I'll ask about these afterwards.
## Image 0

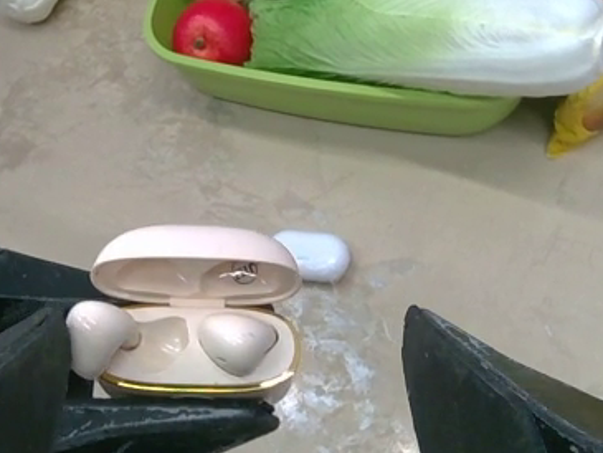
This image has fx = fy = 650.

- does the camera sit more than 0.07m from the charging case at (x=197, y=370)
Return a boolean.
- true
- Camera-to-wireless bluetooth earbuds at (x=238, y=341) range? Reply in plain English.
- Estimated at 0.156m.
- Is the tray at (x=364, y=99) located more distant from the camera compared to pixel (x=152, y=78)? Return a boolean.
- false
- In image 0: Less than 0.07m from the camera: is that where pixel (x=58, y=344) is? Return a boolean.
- false
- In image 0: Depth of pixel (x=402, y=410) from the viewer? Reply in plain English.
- The depth is 0.468m.
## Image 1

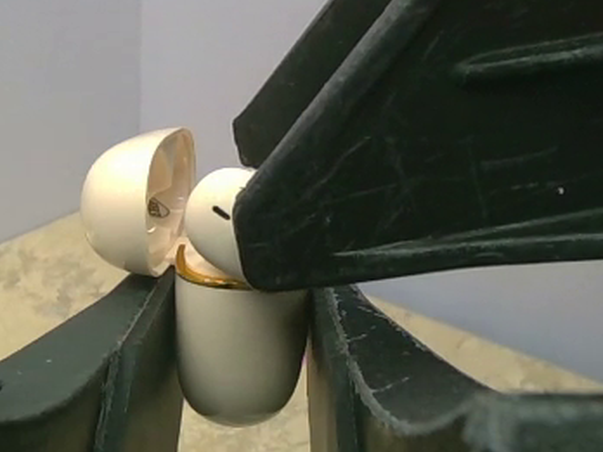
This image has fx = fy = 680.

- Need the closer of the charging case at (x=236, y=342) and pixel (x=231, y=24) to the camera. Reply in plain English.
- The charging case at (x=236, y=342), I think.
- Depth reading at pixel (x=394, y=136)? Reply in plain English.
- 0.081m from the camera.
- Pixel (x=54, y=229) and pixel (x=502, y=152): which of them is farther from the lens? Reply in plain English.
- Pixel (x=54, y=229) is further away.
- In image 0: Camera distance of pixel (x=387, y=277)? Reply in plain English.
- Roughly 0.517m from the viewpoint.
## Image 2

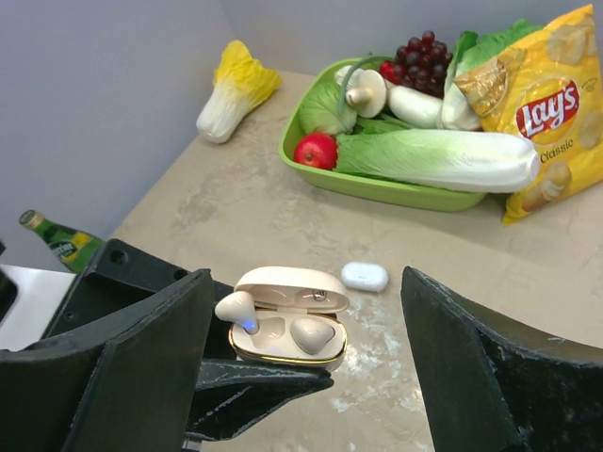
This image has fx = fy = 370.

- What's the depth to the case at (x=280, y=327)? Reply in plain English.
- 0.169m.
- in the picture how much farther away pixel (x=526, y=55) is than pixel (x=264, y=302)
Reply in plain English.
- Around 0.276m, I think.
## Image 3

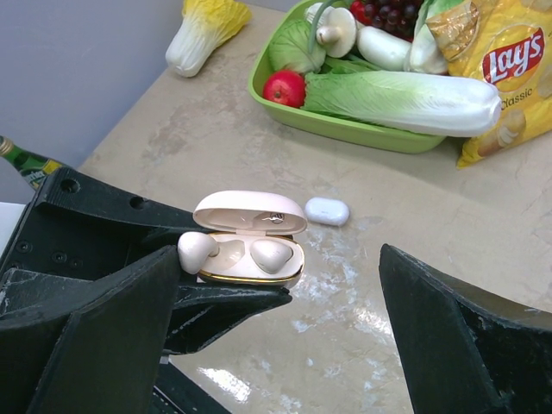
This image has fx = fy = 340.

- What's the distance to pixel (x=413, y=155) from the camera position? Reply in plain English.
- It's 0.542m away.
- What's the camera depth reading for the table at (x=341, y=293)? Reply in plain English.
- About 0.475m from the camera.
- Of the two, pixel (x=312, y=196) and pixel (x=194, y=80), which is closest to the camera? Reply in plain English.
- Pixel (x=312, y=196) is nearer the lens.
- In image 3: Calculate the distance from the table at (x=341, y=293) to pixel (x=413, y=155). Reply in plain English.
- Just about 0.251m.
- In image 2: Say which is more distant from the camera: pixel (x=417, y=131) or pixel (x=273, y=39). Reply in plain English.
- Pixel (x=273, y=39) is the more distant one.
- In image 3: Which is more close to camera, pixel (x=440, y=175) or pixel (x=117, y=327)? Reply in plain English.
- That's pixel (x=117, y=327).
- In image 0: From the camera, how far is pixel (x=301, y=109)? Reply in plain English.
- Roughly 0.582m.
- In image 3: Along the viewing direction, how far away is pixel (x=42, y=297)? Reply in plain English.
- About 0.139m from the camera.
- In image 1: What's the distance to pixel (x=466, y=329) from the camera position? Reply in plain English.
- Looks like 0.775m.
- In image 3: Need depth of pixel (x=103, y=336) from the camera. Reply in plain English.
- Roughly 0.085m from the viewpoint.
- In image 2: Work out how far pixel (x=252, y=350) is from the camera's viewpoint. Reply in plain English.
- Its depth is about 0.164m.
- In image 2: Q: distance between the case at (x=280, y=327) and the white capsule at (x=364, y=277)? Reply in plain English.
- About 0.358m, straight-line.
